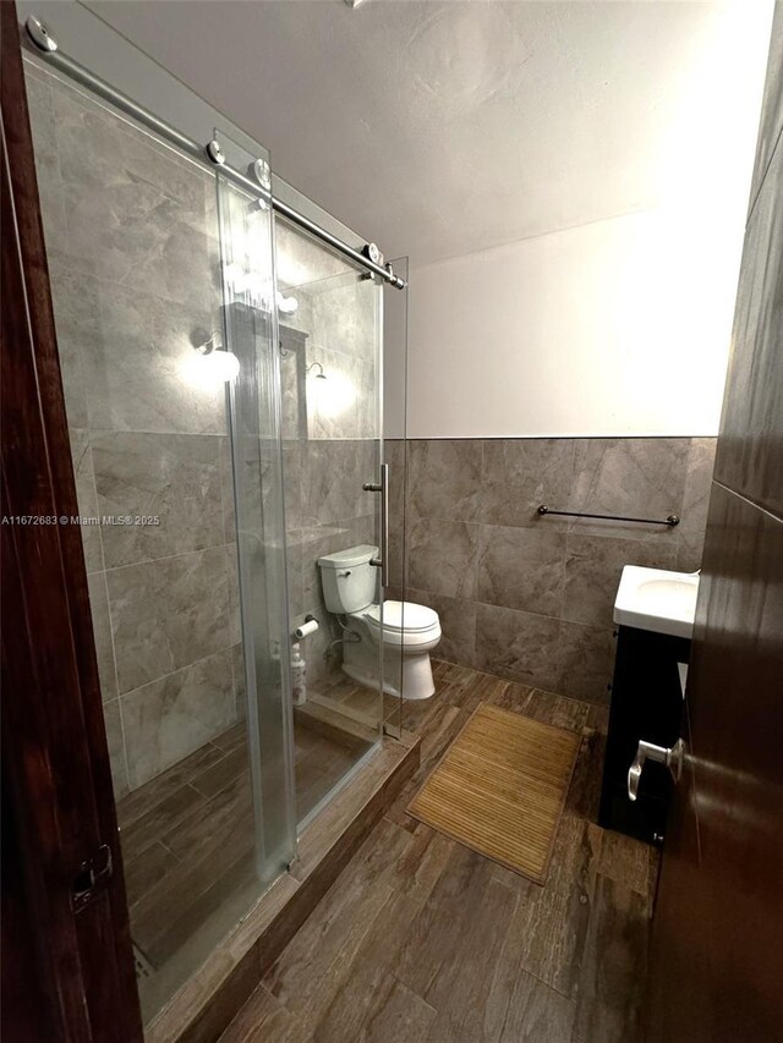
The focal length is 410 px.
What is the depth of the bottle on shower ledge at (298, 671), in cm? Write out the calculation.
Opposite edges: (297, 643), (300, 707)
Physical span: about 28.8 cm
Apparent span = sqrt((300 - 297)^2 + (707 - 643)^2) = 64 px
Depth = focal length * physical span / apparent span = 410 * 28.8 / 64 = 184.5 cm
